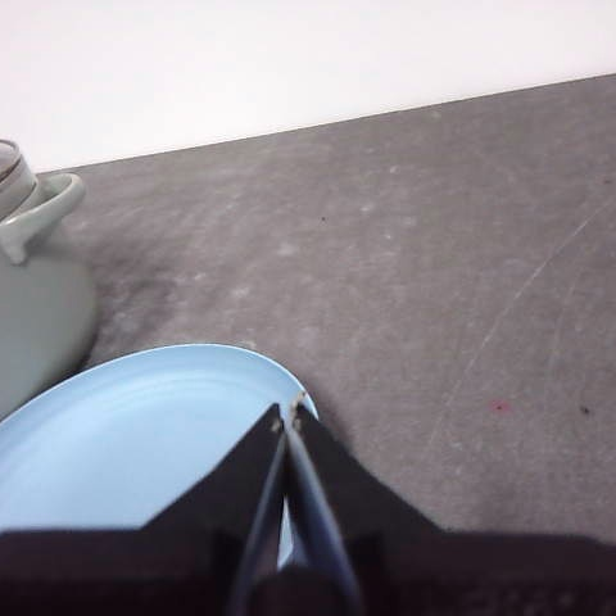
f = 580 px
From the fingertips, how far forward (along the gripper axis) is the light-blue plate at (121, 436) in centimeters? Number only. 16.1
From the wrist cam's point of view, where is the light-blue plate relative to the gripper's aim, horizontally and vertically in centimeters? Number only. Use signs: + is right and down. [-9.2, 11.3]
